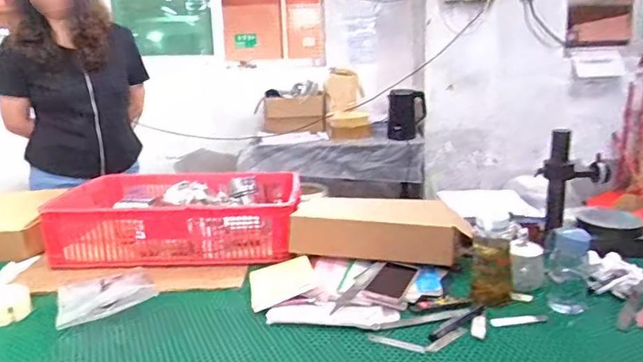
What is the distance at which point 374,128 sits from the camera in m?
2.795

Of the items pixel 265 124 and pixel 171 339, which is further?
pixel 265 124

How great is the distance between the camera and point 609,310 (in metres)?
0.922

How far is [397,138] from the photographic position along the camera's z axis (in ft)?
9.108

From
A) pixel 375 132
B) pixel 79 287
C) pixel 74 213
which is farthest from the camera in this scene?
pixel 375 132

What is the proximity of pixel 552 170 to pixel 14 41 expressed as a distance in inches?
61.64

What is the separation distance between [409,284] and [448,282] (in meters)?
0.149

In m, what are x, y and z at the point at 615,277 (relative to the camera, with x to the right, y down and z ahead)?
(0.614, 0.202, 1.042)

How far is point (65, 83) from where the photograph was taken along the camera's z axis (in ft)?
5.044

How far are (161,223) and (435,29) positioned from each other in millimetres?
1927

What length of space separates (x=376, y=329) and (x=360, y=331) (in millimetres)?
31

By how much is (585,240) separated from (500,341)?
0.248m

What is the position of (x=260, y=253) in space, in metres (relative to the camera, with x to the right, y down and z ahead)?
(-0.148, 0.174, 1.188)

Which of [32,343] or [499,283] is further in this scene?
[499,283]

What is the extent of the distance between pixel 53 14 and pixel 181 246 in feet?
2.897

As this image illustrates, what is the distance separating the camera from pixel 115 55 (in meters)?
1.630

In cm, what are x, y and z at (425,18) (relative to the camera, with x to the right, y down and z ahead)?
(55.4, -86.0, 263.4)

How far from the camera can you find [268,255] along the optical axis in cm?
118.6

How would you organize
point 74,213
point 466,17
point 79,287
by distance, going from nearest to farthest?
point 79,287, point 74,213, point 466,17

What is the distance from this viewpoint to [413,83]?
112.04 inches

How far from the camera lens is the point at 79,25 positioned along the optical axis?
59.68 inches

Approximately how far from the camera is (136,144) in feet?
5.827

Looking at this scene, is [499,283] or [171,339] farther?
[499,283]
